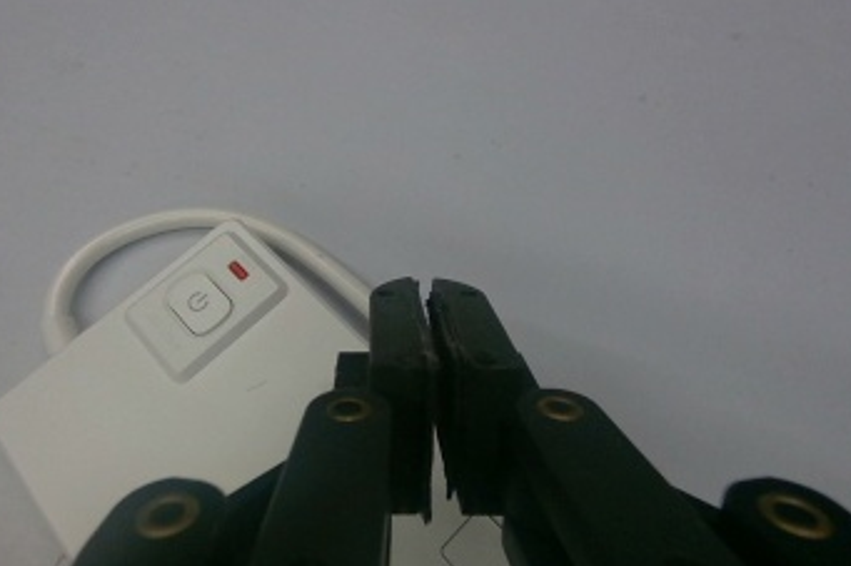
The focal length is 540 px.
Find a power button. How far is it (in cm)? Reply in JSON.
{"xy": [203, 307], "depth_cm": 14.8}
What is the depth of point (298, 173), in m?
0.200
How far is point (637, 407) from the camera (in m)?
0.155
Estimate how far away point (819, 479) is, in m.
0.144
